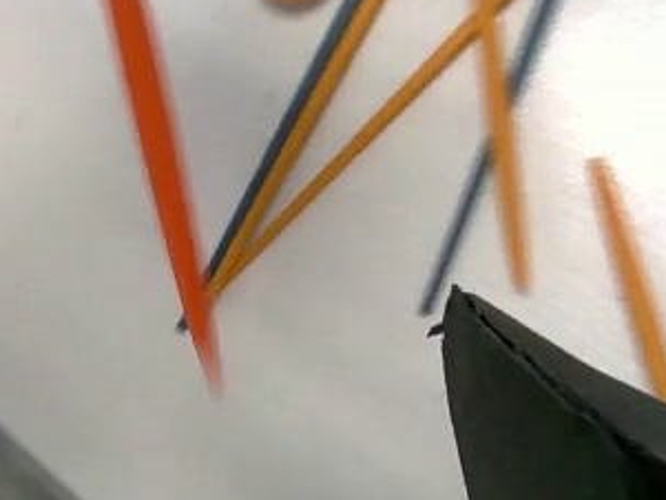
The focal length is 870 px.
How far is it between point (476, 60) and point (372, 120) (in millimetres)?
46

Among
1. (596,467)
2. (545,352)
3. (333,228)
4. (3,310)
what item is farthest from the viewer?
(3,310)

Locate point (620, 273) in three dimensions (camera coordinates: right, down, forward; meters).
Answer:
(0.100, 0.008, 0.314)

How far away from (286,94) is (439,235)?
91 millimetres

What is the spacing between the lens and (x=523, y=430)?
111 mm

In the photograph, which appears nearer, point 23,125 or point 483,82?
point 483,82

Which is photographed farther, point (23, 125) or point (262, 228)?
point (23, 125)

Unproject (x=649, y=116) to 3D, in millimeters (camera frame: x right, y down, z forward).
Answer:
(111, -48, 316)

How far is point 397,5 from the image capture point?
0.35m

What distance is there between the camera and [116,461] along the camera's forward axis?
38.9 centimetres

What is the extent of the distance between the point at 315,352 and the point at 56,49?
20.6cm

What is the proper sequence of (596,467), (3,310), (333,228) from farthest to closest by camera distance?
1. (3,310)
2. (333,228)
3. (596,467)

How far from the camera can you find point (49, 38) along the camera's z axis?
0.43 meters

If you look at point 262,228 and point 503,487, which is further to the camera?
point 262,228

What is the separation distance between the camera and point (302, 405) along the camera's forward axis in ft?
1.17

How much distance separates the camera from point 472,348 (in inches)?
5.32

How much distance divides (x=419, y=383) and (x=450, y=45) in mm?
131

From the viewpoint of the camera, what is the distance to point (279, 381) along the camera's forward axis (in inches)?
14.21

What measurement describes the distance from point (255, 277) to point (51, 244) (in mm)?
114

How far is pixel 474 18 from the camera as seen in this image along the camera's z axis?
1.108 feet

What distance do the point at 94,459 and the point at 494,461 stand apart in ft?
1.01

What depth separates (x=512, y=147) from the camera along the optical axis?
0.33 m

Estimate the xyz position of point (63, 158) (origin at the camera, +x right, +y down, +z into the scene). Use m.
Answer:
(-0.133, -0.045, 0.416)
